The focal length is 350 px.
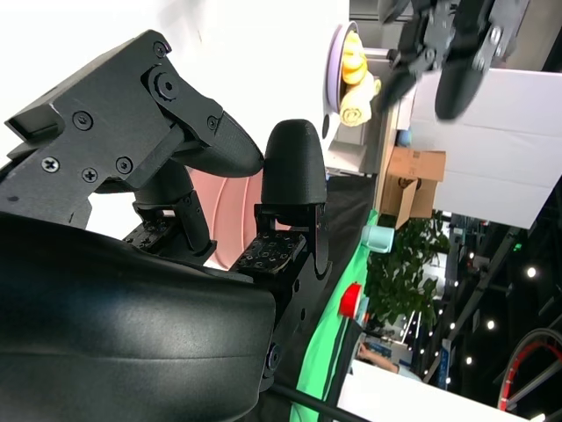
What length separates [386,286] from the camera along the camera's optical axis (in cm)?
335.6

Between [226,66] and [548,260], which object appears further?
[548,260]

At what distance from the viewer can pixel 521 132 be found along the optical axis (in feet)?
5.46

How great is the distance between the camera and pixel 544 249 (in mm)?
3515

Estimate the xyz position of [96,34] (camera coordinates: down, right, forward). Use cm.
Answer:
(-11.4, -11.9, 21.9)

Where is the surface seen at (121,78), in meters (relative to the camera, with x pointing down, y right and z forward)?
(-0.030, -0.036, 0.077)

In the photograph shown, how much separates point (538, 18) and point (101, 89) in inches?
153.12

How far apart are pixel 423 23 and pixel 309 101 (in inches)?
16.88

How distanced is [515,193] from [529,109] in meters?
0.52

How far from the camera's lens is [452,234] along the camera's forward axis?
4413 mm

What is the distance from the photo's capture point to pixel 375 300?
338.1 centimetres

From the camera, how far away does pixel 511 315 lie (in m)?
3.88

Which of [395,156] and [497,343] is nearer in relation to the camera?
[395,156]

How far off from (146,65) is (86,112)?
2.0 centimetres

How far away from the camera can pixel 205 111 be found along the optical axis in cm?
9.6

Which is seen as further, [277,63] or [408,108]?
[408,108]

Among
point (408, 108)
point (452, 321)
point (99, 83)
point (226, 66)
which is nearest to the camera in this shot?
point (99, 83)

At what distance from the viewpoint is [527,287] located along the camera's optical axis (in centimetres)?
383.5

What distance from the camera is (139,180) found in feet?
0.27

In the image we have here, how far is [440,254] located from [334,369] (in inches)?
110.04

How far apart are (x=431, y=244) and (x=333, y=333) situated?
2.60m

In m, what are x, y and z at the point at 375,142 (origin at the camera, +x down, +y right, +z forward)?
(-0.345, 0.449, 1.688)

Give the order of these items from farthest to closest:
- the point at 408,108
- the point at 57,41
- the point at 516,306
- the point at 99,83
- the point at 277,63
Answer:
the point at 516,306, the point at 408,108, the point at 277,63, the point at 57,41, the point at 99,83
